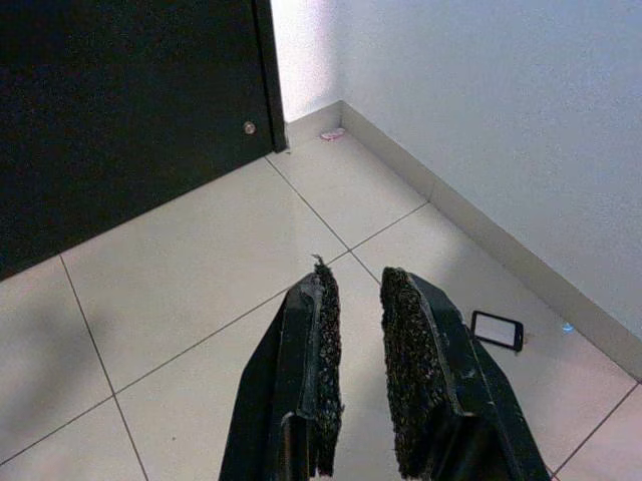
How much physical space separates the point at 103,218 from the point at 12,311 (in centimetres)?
28.4

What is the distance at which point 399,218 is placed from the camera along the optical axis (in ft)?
3.52

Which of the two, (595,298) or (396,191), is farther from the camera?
(396,191)

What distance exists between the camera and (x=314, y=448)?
0.232 feet

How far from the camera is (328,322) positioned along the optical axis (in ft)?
0.28

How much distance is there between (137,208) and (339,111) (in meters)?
0.65

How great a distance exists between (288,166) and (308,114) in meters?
0.17

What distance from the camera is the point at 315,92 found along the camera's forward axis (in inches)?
45.53

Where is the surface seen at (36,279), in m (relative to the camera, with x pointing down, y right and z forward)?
(0.105, -0.688, 0.968)

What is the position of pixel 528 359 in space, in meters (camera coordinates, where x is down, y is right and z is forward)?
(0.263, 0.437, 0.856)

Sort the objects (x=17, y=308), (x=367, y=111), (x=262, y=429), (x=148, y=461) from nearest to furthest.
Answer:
(x=262, y=429) < (x=148, y=461) < (x=17, y=308) < (x=367, y=111)

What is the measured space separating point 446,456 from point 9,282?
1.18 m

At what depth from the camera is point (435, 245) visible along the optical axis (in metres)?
1.02

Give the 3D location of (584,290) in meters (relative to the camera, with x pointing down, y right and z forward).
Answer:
(0.112, 0.536, 0.825)

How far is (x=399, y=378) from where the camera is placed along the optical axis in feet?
0.28

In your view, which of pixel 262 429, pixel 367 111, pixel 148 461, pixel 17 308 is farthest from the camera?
pixel 367 111

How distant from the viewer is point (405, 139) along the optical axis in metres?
1.06

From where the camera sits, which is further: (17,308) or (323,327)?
(17,308)

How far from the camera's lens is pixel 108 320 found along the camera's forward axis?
35.90 inches

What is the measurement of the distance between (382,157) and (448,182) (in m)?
0.25

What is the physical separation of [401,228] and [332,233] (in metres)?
0.18

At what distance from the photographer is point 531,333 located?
88.8cm

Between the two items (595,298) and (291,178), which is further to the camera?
(291,178)
